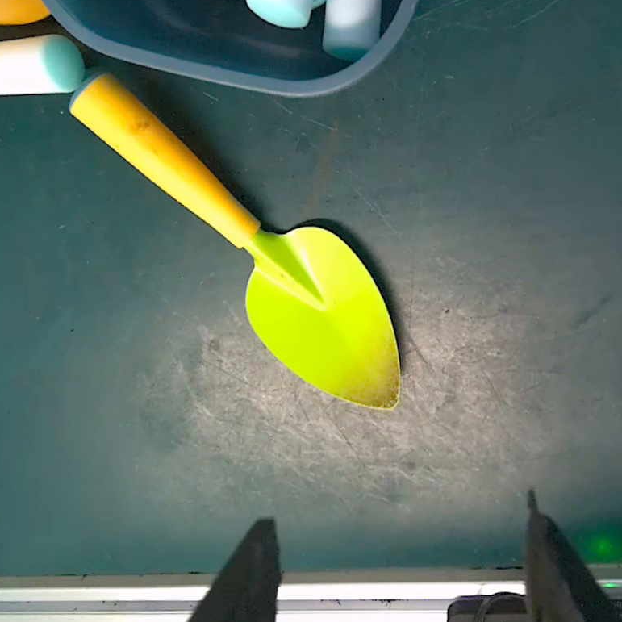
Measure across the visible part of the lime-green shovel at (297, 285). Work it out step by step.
True size ≈ 17.8 cm
Edge pixels: (166, 127), (395, 402)
Apparent size = sqrt((395 - 166)^2 + (402 - 127)^2) = 358 px
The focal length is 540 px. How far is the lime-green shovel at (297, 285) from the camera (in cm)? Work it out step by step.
Depth = focal length * true size / apparent size = 540 * 17.8 / 358 = 26.8 cm
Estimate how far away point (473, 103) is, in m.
0.27
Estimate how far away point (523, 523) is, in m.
0.31
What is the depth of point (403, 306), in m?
0.29
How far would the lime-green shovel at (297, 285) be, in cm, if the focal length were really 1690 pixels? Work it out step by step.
Depth = focal length * true size / apparent size = 1690 * 17.8 / 358 = 84.0 cm
